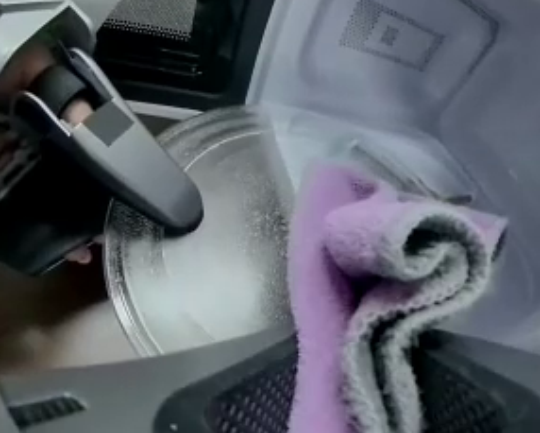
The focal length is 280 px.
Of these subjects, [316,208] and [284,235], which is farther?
[284,235]

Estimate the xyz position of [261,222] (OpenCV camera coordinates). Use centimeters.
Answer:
(-0.6, 0.4, 19.8)

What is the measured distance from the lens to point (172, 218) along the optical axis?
0.510 feet

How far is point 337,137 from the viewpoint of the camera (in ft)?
0.89

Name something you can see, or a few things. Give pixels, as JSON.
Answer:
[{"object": "folded purple cloth", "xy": [357, 294]}]

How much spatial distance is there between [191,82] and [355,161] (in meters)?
0.17

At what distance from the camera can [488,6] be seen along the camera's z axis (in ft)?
0.63

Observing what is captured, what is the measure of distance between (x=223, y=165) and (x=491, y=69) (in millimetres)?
339

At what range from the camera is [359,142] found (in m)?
0.28

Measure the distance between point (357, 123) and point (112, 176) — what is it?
0.25 metres

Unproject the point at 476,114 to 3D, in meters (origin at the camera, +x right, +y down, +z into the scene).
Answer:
(0.267, -0.136, 0.295)

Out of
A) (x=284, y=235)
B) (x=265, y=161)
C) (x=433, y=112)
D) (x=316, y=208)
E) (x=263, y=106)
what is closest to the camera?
(x=316, y=208)

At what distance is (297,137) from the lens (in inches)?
9.92

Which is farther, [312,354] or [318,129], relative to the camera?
[318,129]

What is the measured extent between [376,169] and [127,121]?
0.21 metres

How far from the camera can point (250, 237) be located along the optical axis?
0.19 meters

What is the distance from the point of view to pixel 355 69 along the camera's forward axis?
0.921 ft

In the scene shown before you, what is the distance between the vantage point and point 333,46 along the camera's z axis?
25.8 cm
